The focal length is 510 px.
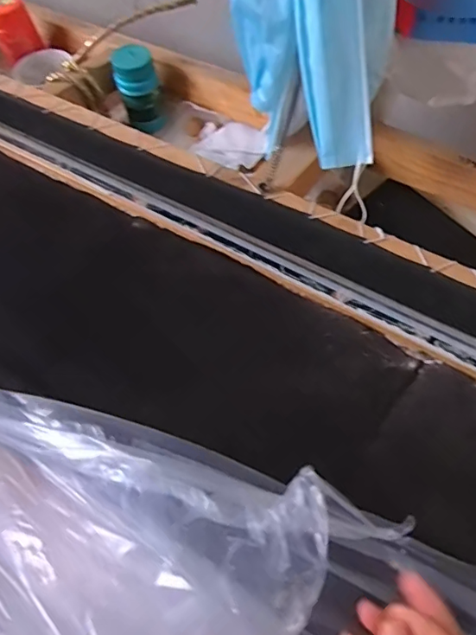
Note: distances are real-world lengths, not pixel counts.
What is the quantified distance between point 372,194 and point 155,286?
246mm

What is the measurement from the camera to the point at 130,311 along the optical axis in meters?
0.538

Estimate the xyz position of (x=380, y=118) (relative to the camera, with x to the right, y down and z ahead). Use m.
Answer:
(0.145, -0.202, 0.495)

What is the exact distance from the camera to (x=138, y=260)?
1.711 ft

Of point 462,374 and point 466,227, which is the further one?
point 466,227

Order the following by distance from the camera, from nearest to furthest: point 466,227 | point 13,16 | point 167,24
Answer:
point 466,227
point 13,16
point 167,24

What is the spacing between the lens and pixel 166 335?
1.834 ft

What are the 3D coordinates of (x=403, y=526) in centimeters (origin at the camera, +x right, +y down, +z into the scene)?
(11.7, 14.6, 36.1)

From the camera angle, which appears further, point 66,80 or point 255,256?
point 66,80

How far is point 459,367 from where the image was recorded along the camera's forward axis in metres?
0.422

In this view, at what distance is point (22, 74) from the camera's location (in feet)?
2.027

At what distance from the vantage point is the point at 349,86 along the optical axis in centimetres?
37.2

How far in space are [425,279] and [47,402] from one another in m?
0.337

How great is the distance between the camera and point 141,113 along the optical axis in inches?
23.10

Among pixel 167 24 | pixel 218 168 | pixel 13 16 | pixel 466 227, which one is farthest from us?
pixel 167 24

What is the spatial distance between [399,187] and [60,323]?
376 millimetres

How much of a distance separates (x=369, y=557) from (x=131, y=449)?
0.195 meters

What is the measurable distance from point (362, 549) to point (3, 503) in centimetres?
28.7

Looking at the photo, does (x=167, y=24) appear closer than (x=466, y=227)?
No

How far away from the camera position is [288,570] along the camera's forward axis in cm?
33.1

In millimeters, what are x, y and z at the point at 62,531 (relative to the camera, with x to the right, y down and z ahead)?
(-134, 164, 412)

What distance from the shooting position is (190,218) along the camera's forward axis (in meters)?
0.511

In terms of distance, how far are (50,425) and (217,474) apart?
15.1cm
